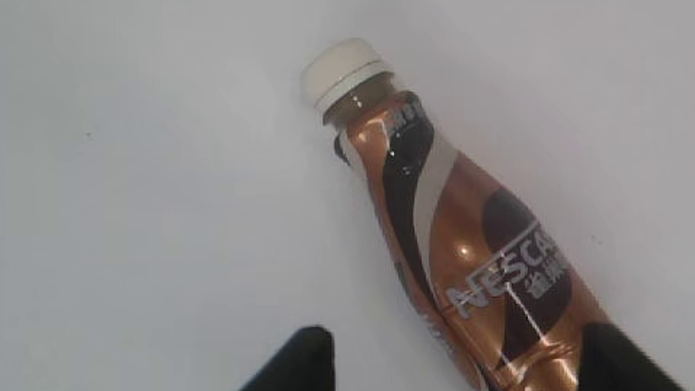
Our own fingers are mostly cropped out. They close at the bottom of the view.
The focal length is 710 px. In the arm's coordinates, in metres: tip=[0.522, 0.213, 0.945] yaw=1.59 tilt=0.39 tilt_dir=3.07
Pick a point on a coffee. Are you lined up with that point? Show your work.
Coffee: pixel (463, 292)
Going straight down, the gripper lands at: (437, 285)
Offset right in the image: about 0.009 m
Offset up in the image: about -0.002 m
Image right, in the arm's axes = (cos(yaw), sin(yaw)) = (cos(1.59), sin(1.59)) = (-0.019, 1.000)
Image up, in the arm's axes = (-sin(yaw), cos(yaw)) = (-1.000, -0.019)
Move = offset right * image right + offset up * image up = 0.009 * (-0.019, 1.000) + (-0.002) * (-1.000, -0.019) = (0.002, 0.009) m
New position = tip + move = (0.522, 0.213) + (0.002, 0.009) = (0.524, 0.222) m
Distance to move = sqrt(0.002^2 + 0.009^2) = 0.009 m
Lined up (within 0.02 m)? 0.009 < 0.02, so yes
